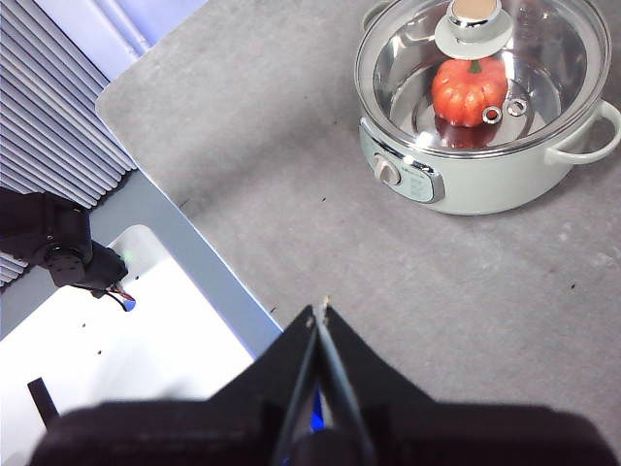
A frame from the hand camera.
> Say whether the point at [279, 378] is located less than 4 cm from the camera that shot this.
no
> Any idea how far the point at [279, 378] is from the pot at [485, 176] (centimetres)? Just the number.
38.2
> What's the camera's distance to the pot at [485, 176] (centimetres)? Just the number.
42.0
> What's the camera's distance to the orange pumpkin at [469, 90] (centimetres)? Just the number.
45.9
> Depth to the point at [453, 134], please. Use centimetres. Just the number.
51.3
> does the point at [159, 117] sit closer to the lens than the point at [24, 219] does
no
> distance from camera to the point at [19, 42] (centimetres)? Just the number.
117.7
> Who's closer to the camera, the point at [312, 448] or the point at [15, 289]?
point at [312, 448]
